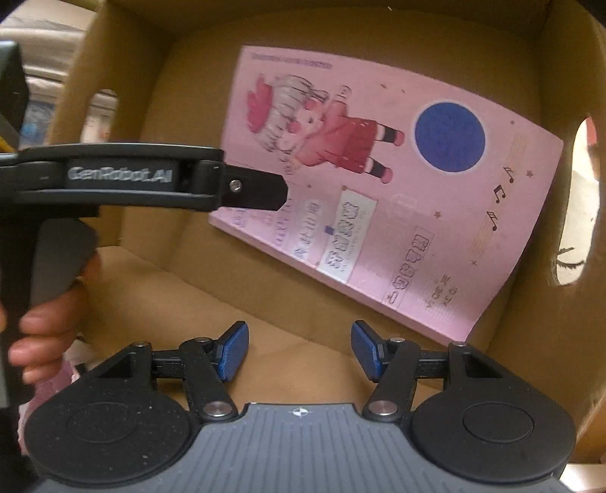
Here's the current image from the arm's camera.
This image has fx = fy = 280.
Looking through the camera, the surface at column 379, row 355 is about 9 cm away.
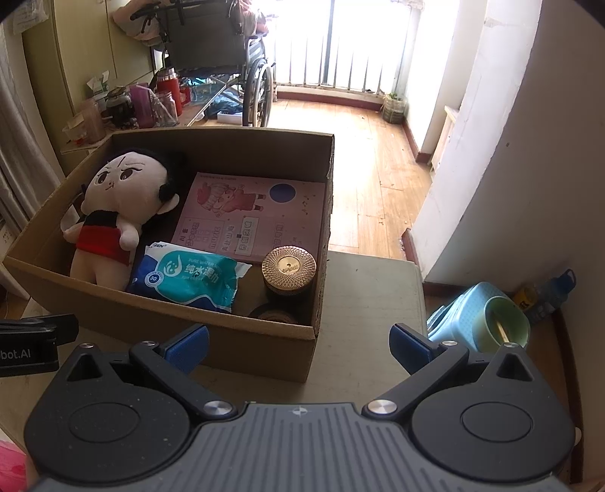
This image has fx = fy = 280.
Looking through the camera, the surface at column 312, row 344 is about 17 cm away.
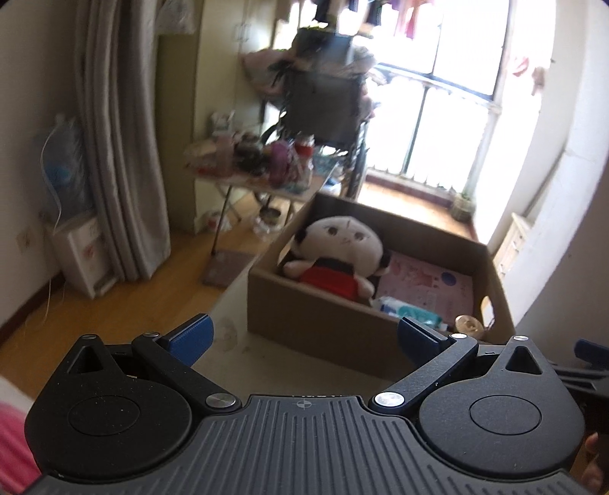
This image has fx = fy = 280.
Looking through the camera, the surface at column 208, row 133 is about 119 cm away.
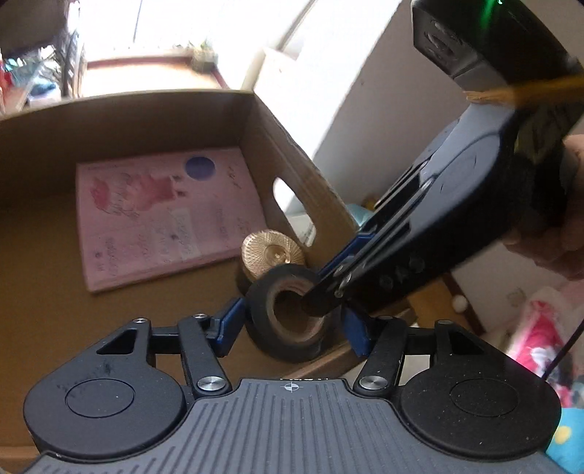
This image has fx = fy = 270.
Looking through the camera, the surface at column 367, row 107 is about 63 cm away.
